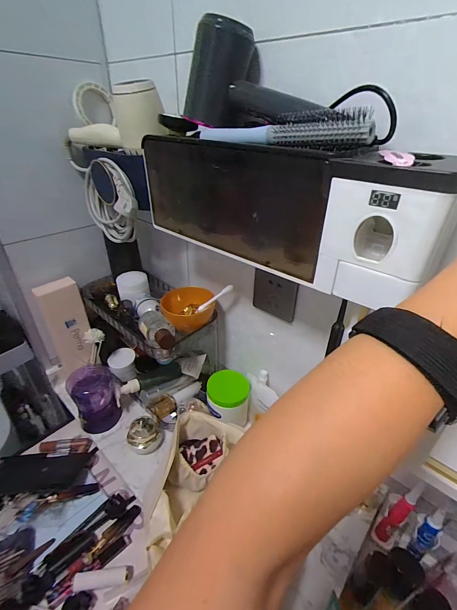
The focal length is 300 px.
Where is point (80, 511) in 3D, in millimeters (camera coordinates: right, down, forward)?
(-273, 380, 550)

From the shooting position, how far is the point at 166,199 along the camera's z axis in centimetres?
49.2

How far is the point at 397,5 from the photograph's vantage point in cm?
28.3

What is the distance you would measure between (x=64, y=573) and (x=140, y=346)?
37.3 centimetres

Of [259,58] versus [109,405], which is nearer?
[259,58]

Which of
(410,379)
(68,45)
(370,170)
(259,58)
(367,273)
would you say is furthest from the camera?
(68,45)

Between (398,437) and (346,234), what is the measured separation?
0.204 metres

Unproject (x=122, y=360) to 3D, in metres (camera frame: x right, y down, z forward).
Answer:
(-0.260, 0.136, 0.729)

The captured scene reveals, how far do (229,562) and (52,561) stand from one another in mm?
552

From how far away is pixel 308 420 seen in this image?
0.146 m

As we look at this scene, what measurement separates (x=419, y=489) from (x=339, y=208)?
463 millimetres

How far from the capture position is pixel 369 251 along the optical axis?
30.6cm

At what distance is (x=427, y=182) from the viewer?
0.233 metres

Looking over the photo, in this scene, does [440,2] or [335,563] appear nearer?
[440,2]

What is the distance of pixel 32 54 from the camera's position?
49.6 centimetres

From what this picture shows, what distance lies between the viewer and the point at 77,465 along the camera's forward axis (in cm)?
61.5

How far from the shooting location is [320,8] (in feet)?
1.065

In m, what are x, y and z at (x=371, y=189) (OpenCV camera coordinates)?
(0.125, -0.101, 0.261)

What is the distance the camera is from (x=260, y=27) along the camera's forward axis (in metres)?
0.371

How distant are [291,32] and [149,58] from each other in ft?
0.914

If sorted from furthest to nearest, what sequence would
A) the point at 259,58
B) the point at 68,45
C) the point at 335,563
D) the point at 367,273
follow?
the point at 68,45 → the point at 335,563 → the point at 259,58 → the point at 367,273

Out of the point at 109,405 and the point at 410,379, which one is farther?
the point at 109,405

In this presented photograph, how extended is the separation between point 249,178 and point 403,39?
217 millimetres
